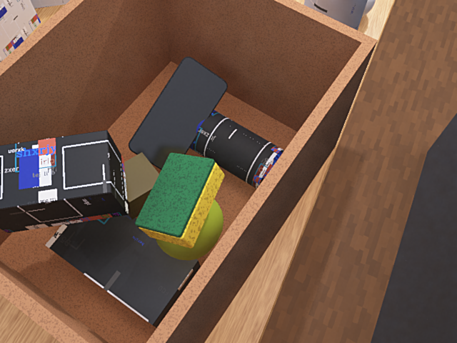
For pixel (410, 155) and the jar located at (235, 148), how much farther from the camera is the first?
The gap is 88.9 centimeters.
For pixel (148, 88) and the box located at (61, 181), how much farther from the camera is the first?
The gap is 28.0 centimeters.
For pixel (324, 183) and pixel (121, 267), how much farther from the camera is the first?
The gap is 89.5 centimeters.
